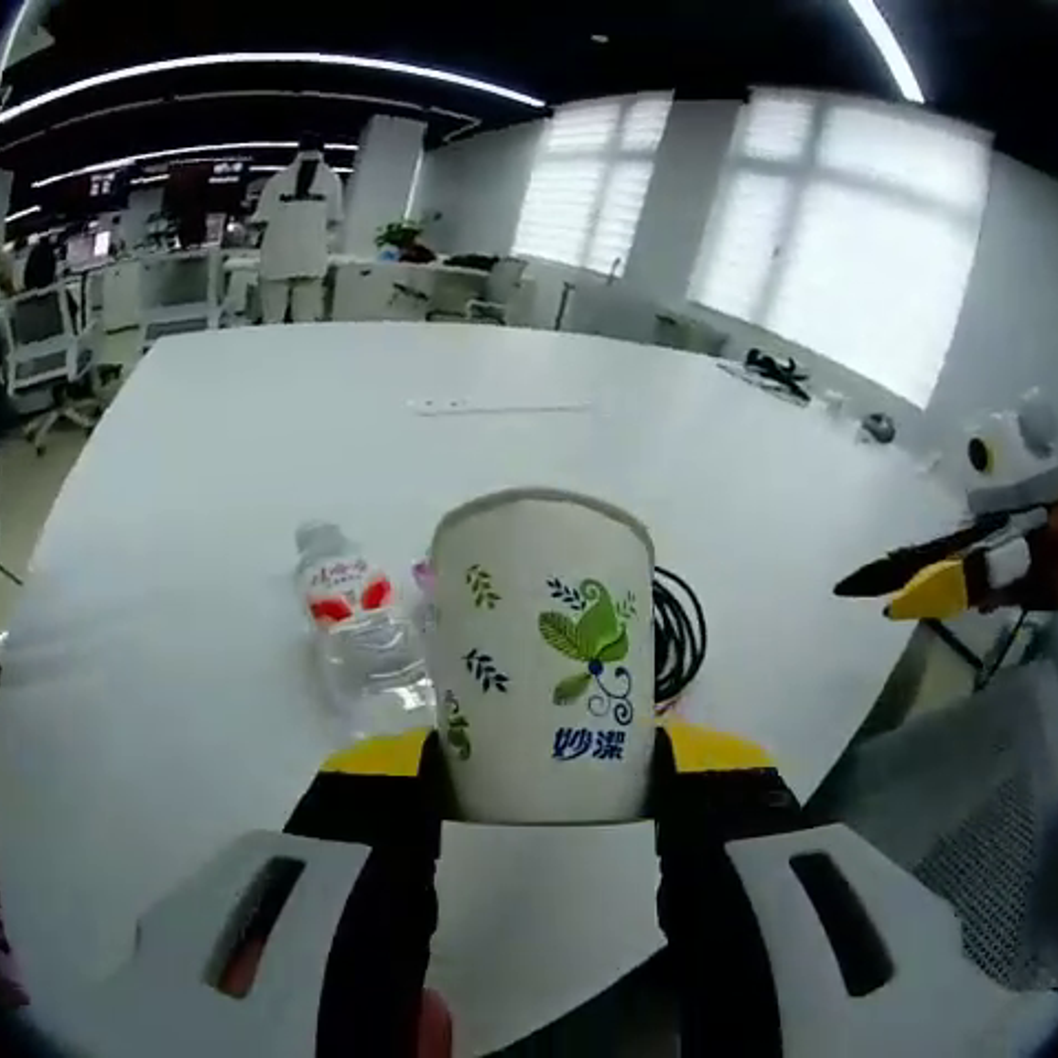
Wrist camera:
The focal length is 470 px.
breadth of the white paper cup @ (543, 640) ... 5.8 cm
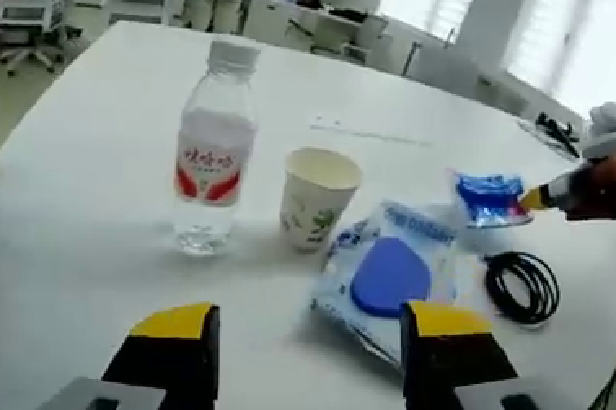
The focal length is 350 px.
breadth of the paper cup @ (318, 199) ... 5.8 cm
